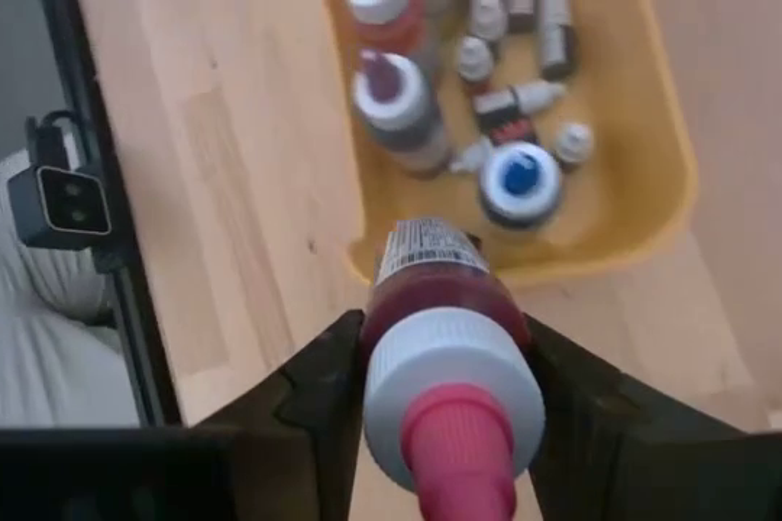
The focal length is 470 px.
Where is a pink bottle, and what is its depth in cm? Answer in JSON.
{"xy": [452, 395], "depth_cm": 6.6}
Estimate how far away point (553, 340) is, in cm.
8.8
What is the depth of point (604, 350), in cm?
24.8
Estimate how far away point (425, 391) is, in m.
0.068
